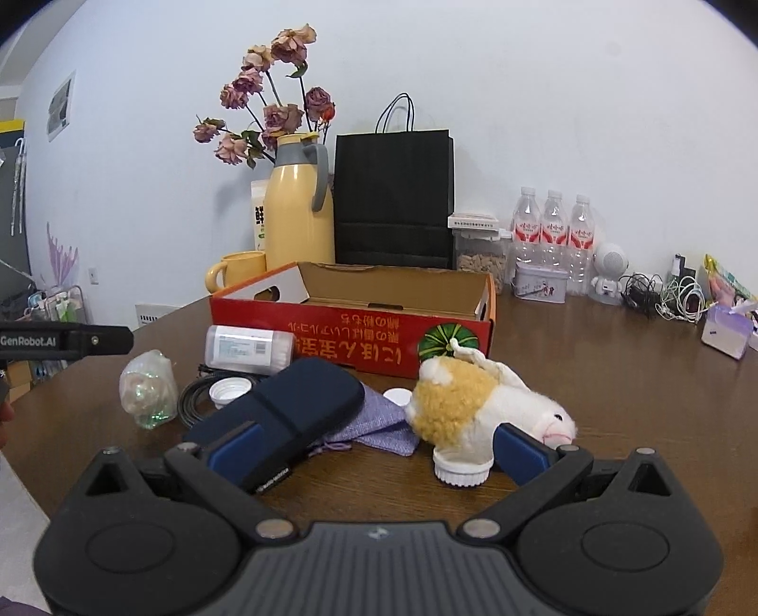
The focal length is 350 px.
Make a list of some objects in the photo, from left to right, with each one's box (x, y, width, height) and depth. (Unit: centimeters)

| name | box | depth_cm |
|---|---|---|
| crumpled clear plastic bag | [119, 350, 59, 79] | 24.7 |
| yellow mug | [205, 251, 61, 42] | 63.7 |
| white plastic cap | [209, 377, 43, 32] | 29.9 |
| red cardboard box | [210, 263, 285, 115] | 33.4 |
| yellow thermos jug | [263, 133, 72, 138] | 58.9 |
| purple cloth | [316, 384, 103, 72] | 26.2 |
| black paper bag | [334, 130, 120, 139] | 67.3 |
| plush toy | [406, 339, 171, 124] | 20.6 |
| white plastic cap | [433, 447, 61, 40] | 21.1 |
| clear plastic jar | [454, 229, 57, 65] | 65.2 |
| clear plastic bottle | [509, 187, 32, 93] | 68.1 |
| clear plastic bottle | [540, 190, 28, 79] | 65.2 |
| clear plastic bottle | [567, 194, 28, 101] | 63.3 |

